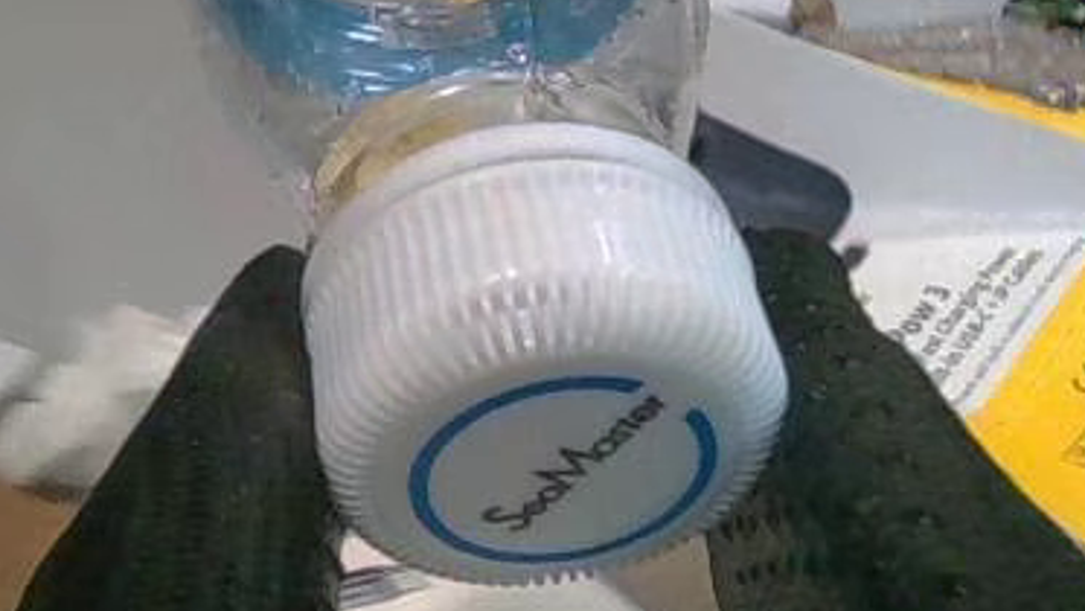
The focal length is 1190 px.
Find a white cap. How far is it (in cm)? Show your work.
Position in the image: (545, 365)
Edges: (316, 388), (760, 310)
Apparent size = √((760 − 316)² + (388 − 310)²) = 451 px
Actual size ≈ 2.7 cm
Distance = focal length × actual size / apparent size = 1190 × 2.7 / 451 = 7.1 cm
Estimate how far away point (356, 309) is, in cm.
7.2
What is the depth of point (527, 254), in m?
0.066
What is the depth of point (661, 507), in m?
0.076
